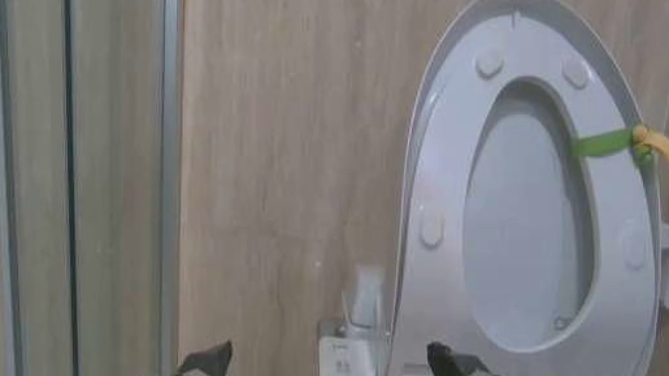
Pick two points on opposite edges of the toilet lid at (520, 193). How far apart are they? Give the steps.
Actual size ≈ 37.1 cm
Endpoints: (402, 184), (657, 205)
Size in the image = √((657 − 402)² + (205 − 184)²) = 256 px
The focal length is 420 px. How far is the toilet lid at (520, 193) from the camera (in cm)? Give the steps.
Distance = focal length × actual size / size in the image = 420 × 37.1 / 256 = 60.9 cm
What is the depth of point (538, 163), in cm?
64.8
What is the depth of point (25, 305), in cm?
50.2
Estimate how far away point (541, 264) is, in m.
0.659
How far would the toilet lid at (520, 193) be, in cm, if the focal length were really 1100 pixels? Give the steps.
Distance = focal length × actual size / size in the image = 1100 × 37.1 / 256 = 159.4 cm
